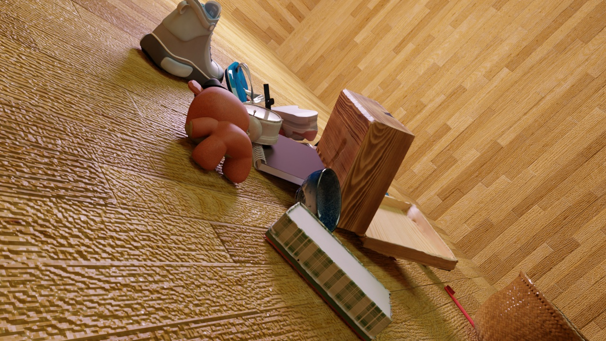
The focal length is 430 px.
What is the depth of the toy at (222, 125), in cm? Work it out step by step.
Edges: (221, 85), (226, 177)
Actual size parallel to the image plane ~ 13.9 cm
Size in the image = sqrt((226 - 221)**2 + (177 - 85)**2) = 92 px
Distance from the camera = focal length * actual size / size in the image = 430 * 13.9 / 92 = 65.0 cm
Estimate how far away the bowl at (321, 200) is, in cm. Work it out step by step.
Edges: (330, 168), (330, 231)
Actual size parallel to the image plane ~ 11.2 cm
Size in the image = 231 - 168 = 63 px
Distance from the camera = focal length * actual size / size in the image = 430 * 11.2 / 63 = 76.4 cm
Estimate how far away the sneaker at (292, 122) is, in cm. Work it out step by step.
Edges: (275, 112), (317, 112)
Actual size parallel to the image plane ~ 12.0 cm
Size in the image = 317 - 275 = 42 px
Distance from the camera = focal length * actual size / size in the image = 430 * 12.0 / 42 = 122.9 cm
